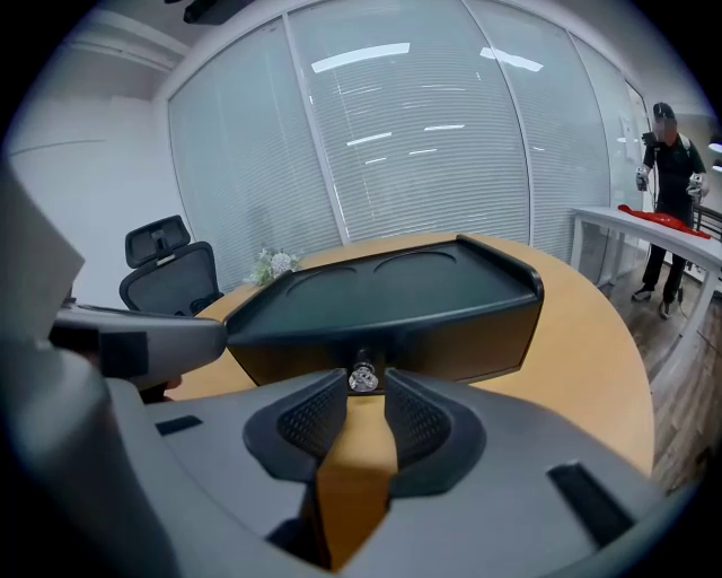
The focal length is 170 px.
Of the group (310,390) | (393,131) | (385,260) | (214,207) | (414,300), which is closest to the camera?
(310,390)

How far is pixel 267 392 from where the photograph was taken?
62mm

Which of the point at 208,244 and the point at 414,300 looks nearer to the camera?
the point at 414,300

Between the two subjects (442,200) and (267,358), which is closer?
(267,358)

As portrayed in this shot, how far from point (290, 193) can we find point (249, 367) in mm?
870

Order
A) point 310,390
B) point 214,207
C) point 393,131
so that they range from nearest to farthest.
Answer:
point 310,390
point 393,131
point 214,207

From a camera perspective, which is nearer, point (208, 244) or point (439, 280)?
point (439, 280)

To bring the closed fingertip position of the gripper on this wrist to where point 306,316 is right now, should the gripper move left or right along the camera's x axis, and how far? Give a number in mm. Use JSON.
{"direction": "left", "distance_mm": 34}

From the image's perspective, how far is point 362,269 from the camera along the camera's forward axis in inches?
6.96

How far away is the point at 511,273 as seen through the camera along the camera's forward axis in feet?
0.307

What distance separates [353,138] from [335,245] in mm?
523

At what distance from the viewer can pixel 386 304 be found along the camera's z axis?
108 millimetres

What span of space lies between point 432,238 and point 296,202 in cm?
67.0

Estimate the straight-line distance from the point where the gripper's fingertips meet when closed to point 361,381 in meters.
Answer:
0.011

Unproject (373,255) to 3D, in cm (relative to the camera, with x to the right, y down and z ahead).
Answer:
(1.1, -3.9, 20.4)

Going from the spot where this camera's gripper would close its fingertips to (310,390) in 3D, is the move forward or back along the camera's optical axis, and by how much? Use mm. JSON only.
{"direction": "back", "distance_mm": 33}

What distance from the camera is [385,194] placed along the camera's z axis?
0.735 m

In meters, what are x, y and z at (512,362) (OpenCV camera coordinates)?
(0.102, 0.052, 0.091)

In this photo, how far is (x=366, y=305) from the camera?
0.112 m

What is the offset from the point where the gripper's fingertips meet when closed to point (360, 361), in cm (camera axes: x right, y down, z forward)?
(0.4, -0.3, 0.4)

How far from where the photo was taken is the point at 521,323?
7.8cm

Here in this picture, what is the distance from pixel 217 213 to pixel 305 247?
0.622 metres

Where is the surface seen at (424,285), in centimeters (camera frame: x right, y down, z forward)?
(4.3, -0.2, 11.8)

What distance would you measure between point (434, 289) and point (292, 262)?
46.0cm

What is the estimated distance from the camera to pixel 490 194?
0.676m

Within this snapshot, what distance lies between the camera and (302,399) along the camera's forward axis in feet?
0.215

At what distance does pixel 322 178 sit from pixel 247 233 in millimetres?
523
